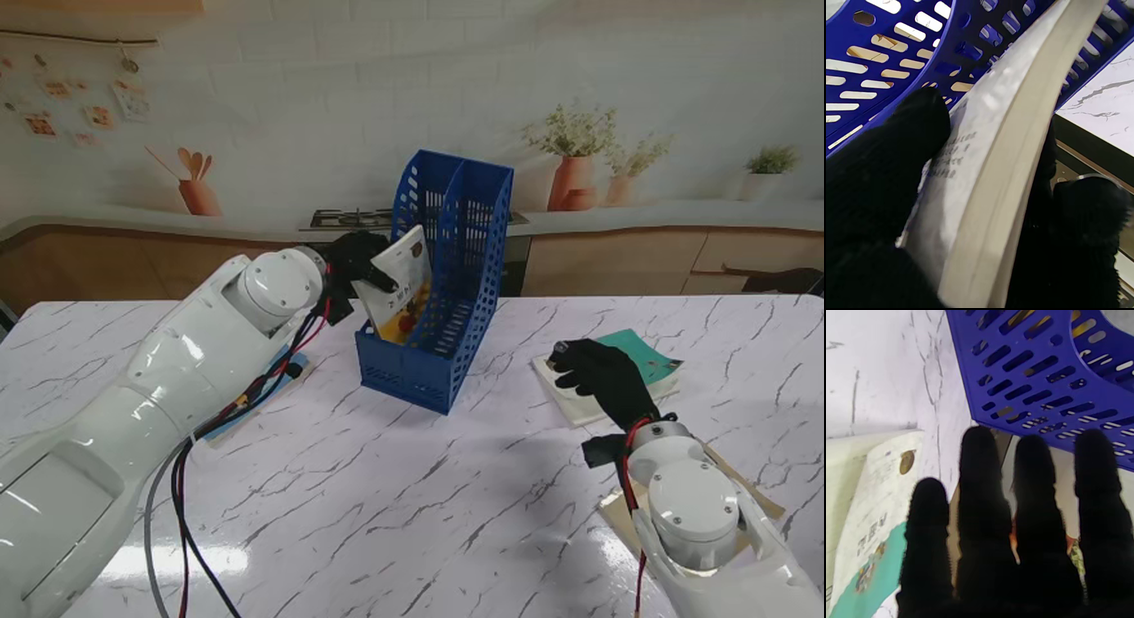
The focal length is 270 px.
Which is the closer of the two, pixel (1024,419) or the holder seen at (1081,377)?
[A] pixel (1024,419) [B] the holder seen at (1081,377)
B
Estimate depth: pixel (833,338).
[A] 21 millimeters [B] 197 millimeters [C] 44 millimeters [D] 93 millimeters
B
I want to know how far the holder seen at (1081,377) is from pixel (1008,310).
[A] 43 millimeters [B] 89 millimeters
B
